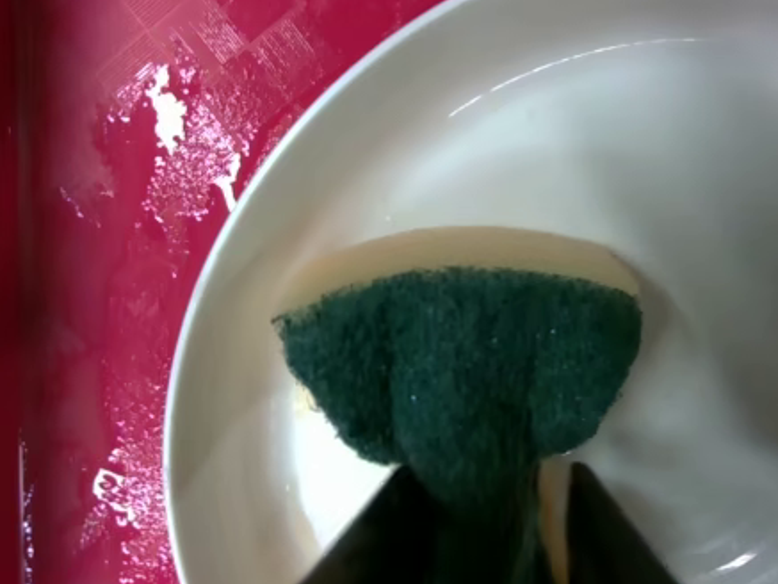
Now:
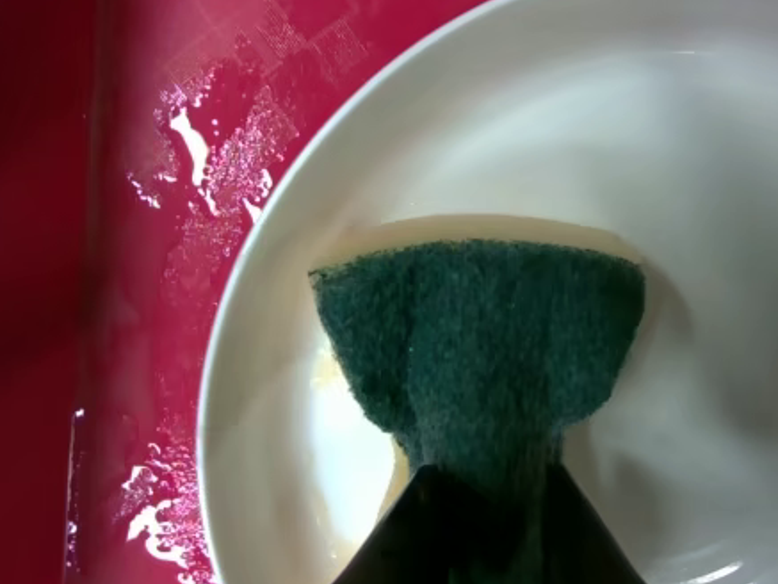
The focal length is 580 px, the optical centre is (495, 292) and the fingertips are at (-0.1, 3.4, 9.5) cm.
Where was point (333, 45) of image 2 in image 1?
[279, 46]
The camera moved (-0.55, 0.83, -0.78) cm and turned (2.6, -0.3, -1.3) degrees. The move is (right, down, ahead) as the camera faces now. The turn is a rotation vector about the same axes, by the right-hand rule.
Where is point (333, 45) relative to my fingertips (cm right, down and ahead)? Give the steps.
In image 1: (279, 46)
Lens distortion: small
With the camera's turn undone = (279, 46) rotated by (-2.6, 0.3, 1.3) degrees = (292, 72)
Shift in x = 292 - 333 = -41 px
Pixels from centre = 292 - 495 = -203 px
Depth = (focal length * move right - pixels from centre * move ahead) / shift = (580 * (-0.55) - (-203) * (-0.78)) / (-41) = (-319 - 158.34) / (-41) = -477.34 / (-41) = 11.6 cm
Right of the camera = (x - centre x) * depth / focal length = (333 - 495) * 11.6 / 580 = -3.2 cm
Down from the camera = (y - centre y) * depth / focal length = (45 - 292) * 11.6 / 580 = -4.9 cm
Offset = (right, down, depth) - fingertips = (-3.2, -4.9, 11.6) - (-0.1, 3.4, 9.5) = (-3.1, -8.3, 2.1) cm
Between the fingers? no
